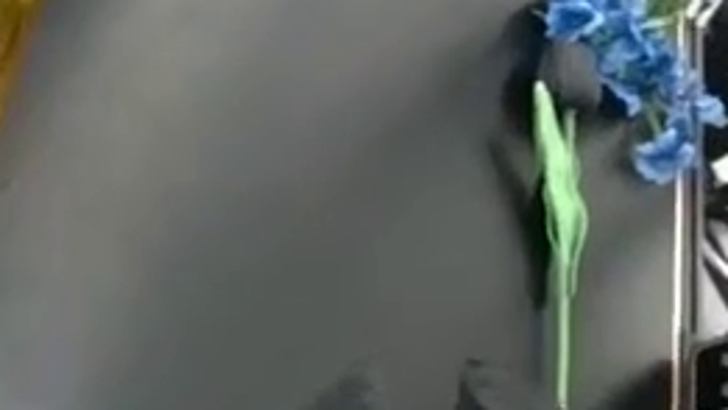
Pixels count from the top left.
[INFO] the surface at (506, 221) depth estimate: 46.4 cm
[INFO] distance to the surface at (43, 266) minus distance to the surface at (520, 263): -15.0 cm
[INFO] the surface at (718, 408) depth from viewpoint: 46.2 cm
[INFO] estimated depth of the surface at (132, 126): 35.1 cm
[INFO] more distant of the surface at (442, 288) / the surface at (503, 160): the surface at (503, 160)
